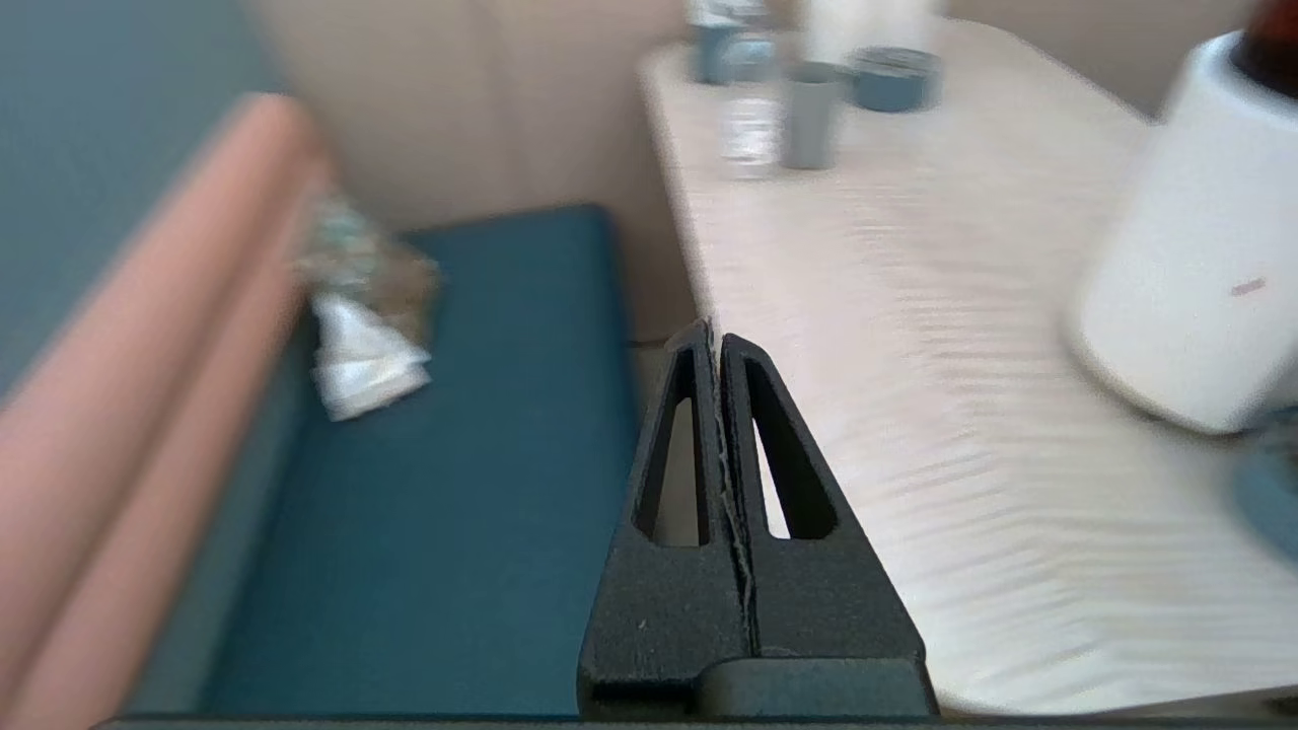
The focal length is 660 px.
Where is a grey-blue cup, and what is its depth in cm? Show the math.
Pixel: (813, 77)
Edge pixels: (809, 169), (817, 62)
Apparent span = sqrt((817 - 809)^2 + (169 - 62)^2) = 107 px
True span ≈ 12.7 cm
Distance = focal length * true span / apparent span = 660 * 12.7 / 107 = 78.3 cm
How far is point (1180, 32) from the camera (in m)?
1.31
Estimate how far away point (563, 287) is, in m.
1.21
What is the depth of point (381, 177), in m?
1.36
